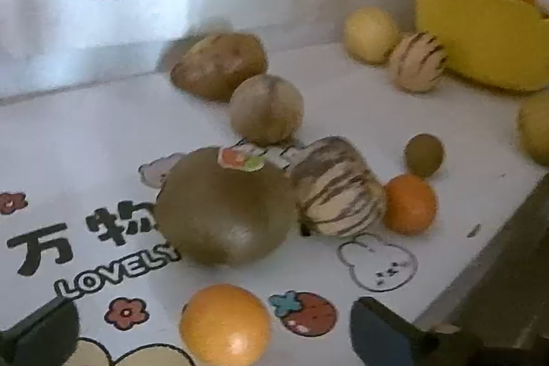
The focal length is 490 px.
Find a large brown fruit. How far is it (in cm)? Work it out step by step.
Position in the image: (218, 214)
Endpoints: (160, 191), (292, 229)
Size in the image = sqrt((292 - 160)**2 + (229 - 191)**2) = 137 px
Real size ~ 6.3 cm
Depth = focal length * real size / size in the image = 490 * 6.3 / 137 = 22.5 cm
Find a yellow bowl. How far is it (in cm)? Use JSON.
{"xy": [499, 42], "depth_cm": 37.9}
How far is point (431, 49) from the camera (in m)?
0.386
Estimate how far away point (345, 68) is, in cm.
44.4
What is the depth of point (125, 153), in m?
0.316
